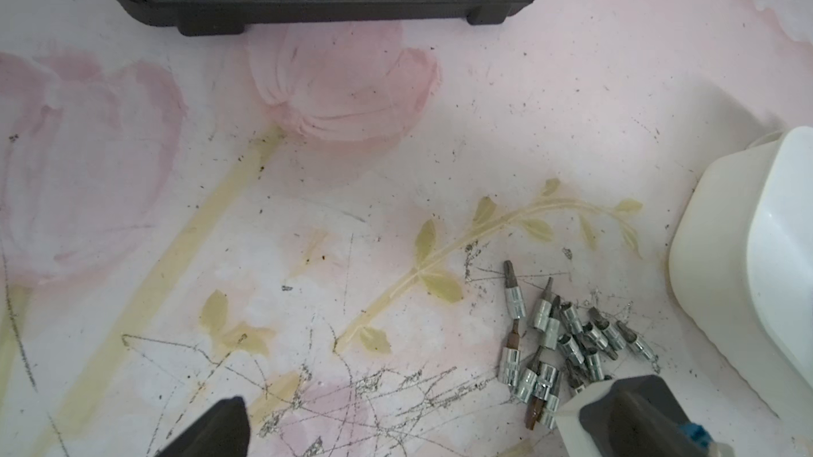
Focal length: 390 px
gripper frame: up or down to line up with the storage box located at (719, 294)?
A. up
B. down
B
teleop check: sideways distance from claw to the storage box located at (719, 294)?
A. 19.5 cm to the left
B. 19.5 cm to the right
B
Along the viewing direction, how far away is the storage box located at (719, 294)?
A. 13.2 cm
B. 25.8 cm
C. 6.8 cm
B
